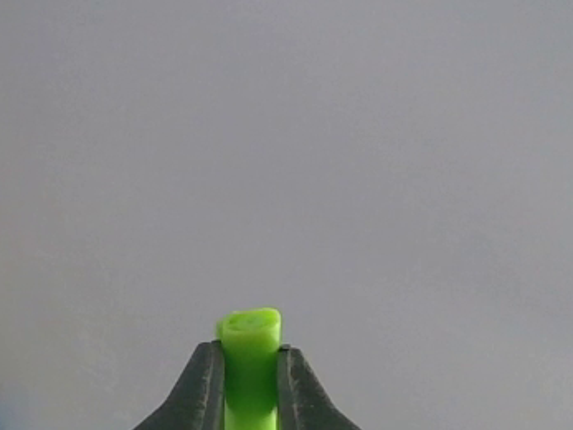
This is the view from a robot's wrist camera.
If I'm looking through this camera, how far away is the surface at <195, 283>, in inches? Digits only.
34.2

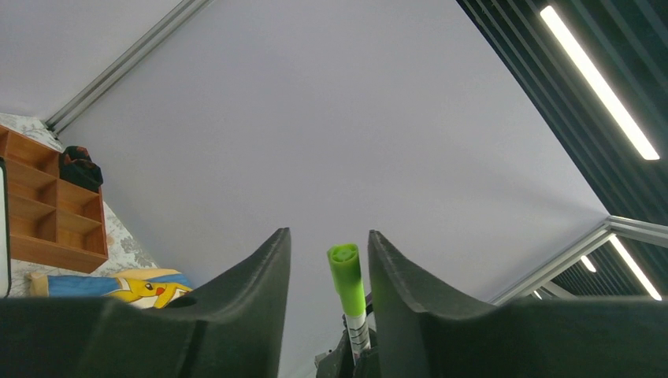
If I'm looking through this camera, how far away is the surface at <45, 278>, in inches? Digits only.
20.7

